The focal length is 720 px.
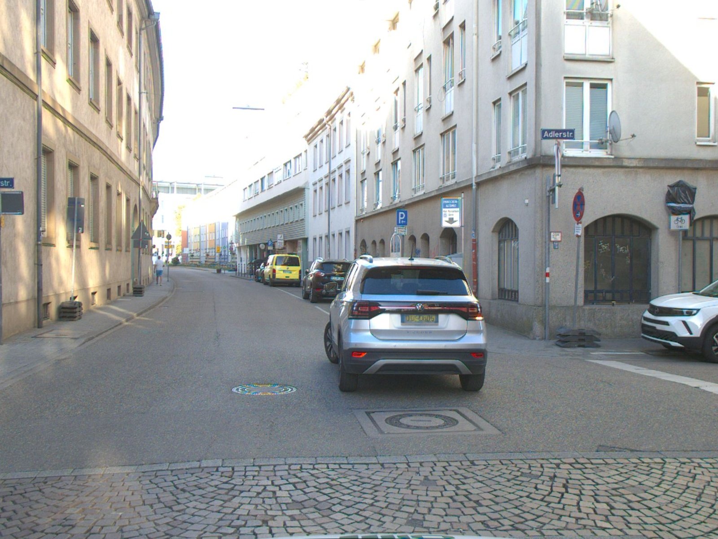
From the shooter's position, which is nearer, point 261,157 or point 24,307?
point 24,307

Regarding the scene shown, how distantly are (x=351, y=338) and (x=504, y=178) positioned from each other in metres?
10.2

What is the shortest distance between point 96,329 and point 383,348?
418 inches

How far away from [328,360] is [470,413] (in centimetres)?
422

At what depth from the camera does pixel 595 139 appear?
15575 mm

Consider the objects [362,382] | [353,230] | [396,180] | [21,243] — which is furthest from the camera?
[353,230]

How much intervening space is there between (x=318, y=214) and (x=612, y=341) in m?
34.5

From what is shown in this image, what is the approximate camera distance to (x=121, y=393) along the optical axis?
28.1 feet

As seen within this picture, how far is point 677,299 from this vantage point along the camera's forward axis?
13.1 metres

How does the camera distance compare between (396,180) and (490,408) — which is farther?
(396,180)

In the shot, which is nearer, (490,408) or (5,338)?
(490,408)

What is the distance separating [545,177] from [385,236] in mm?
15142

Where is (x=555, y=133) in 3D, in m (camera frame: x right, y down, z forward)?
(3.75, -2.47, 13.79)

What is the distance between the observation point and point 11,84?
14.5 meters

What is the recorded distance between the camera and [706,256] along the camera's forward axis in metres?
16.0

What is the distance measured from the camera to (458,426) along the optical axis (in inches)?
289

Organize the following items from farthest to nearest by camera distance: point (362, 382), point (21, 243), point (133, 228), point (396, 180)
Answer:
point (133, 228), point (396, 180), point (21, 243), point (362, 382)

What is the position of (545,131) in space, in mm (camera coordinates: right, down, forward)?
(3574, -2502, 13836)

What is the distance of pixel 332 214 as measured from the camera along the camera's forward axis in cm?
4346

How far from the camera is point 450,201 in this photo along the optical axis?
63.4 ft

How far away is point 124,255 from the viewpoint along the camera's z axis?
97.2 ft

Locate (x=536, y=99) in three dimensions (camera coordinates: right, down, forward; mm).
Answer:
(3763, -3450, 15370)

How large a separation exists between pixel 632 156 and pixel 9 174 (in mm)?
12801
